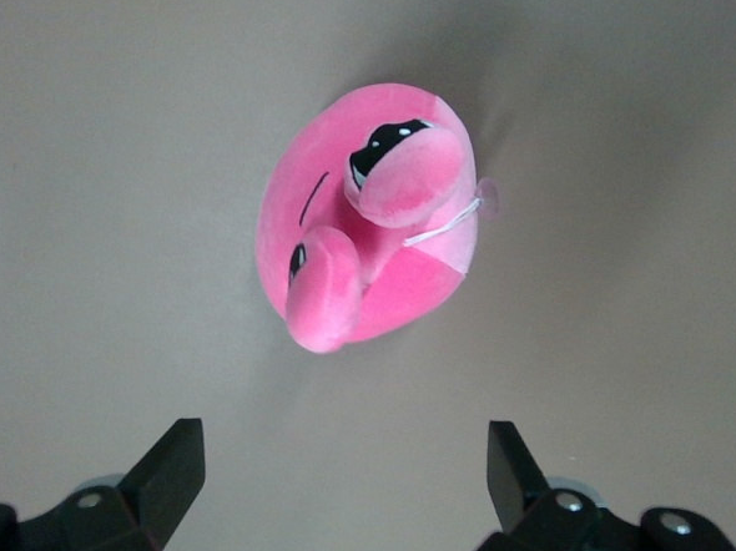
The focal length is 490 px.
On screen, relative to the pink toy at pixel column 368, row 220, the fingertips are lower.
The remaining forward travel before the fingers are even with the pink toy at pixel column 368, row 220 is 6.6 centimeters.
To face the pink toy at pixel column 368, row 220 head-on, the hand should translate 0.6 centimeters to the right and 7.9 centimeters up.
